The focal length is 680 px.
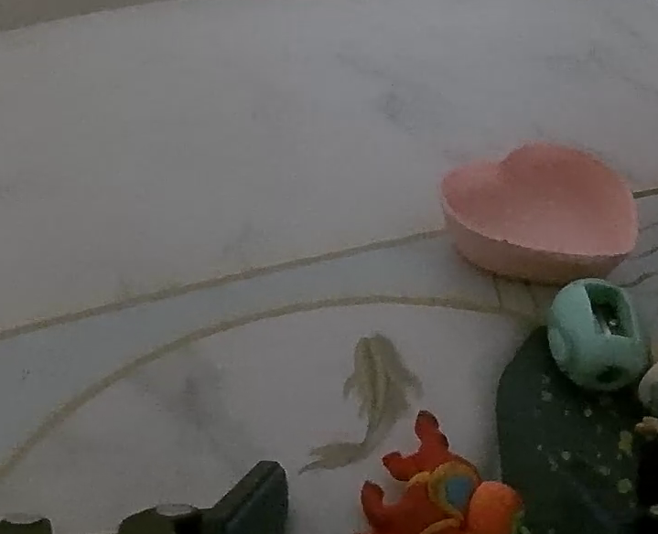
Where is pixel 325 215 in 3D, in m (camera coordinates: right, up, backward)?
(-0.002, 0.020, -0.268)

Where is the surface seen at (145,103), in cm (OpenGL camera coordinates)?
(-9.8, 8.6, -34.6)

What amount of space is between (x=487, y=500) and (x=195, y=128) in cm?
23.9

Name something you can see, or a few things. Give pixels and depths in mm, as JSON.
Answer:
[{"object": "white table", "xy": [155, 143], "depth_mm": 315}]

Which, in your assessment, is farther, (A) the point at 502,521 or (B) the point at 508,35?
(B) the point at 508,35

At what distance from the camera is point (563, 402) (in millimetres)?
183

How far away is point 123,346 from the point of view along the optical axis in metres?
0.214

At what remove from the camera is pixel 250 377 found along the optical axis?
0.203 m

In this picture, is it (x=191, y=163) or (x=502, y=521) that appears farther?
(x=191, y=163)

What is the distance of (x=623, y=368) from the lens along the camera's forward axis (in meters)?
0.179

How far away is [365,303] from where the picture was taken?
0.744 feet

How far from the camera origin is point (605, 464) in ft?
0.545

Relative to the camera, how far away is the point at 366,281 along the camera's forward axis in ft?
0.775

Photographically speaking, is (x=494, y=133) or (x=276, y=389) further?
(x=494, y=133)

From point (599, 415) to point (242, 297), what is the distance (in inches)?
4.77

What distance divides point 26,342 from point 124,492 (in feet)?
0.241

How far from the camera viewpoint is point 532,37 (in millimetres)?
419

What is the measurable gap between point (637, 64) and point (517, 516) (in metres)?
0.352
